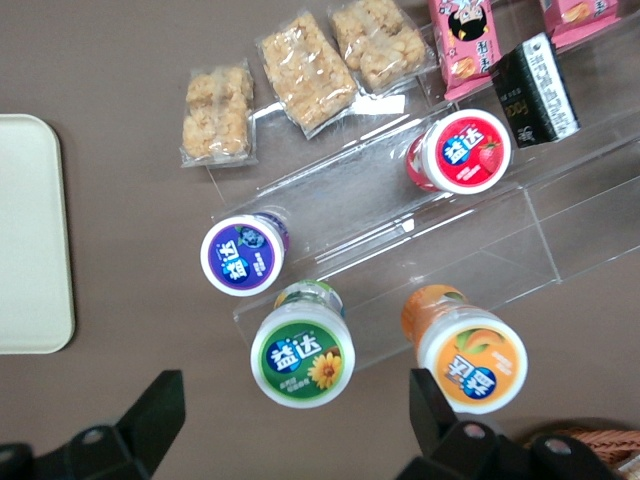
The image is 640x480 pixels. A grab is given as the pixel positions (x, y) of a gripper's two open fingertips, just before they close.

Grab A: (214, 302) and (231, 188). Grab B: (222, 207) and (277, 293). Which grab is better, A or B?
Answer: A

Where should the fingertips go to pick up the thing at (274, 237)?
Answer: [[208, 285], [281, 204]]

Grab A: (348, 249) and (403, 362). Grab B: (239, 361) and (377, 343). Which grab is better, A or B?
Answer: B

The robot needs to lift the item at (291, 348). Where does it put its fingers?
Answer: [[243, 327], [368, 350]]

